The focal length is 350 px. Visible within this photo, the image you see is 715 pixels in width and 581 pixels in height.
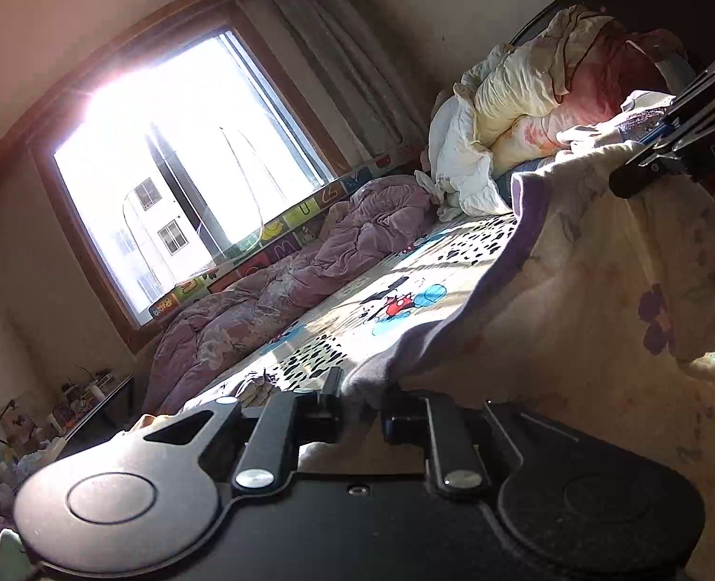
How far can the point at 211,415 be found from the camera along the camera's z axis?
8.4cm

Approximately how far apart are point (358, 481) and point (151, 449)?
0.045 m

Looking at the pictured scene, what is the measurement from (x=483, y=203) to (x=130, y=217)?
1740mm

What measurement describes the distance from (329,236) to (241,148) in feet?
2.207

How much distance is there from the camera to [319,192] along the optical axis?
174.4cm

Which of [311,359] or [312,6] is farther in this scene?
[312,6]

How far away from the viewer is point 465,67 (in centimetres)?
148.0

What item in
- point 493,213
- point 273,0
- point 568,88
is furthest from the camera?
point 273,0

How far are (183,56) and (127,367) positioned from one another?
1.831 metres

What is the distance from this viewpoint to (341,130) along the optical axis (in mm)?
1742

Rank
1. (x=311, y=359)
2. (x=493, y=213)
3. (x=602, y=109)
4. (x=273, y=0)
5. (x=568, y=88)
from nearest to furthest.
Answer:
(x=602, y=109) < (x=568, y=88) < (x=311, y=359) < (x=493, y=213) < (x=273, y=0)

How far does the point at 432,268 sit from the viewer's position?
3.033ft

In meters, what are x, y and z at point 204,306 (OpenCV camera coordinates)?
(-0.723, 0.072, 1.558)

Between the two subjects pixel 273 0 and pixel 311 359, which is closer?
pixel 311 359

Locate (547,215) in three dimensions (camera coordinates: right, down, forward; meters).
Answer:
(0.086, -0.034, 0.142)

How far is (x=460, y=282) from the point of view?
71.5 centimetres

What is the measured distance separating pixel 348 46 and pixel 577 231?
2017 millimetres

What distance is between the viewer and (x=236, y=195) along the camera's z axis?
1.710 meters

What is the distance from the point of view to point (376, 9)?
1640 millimetres

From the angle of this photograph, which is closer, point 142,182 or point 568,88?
point 568,88

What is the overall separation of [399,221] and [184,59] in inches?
64.35

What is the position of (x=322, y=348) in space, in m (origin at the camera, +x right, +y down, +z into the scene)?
(-0.087, 0.144, 0.867)

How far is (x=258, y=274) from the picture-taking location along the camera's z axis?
162.8 cm
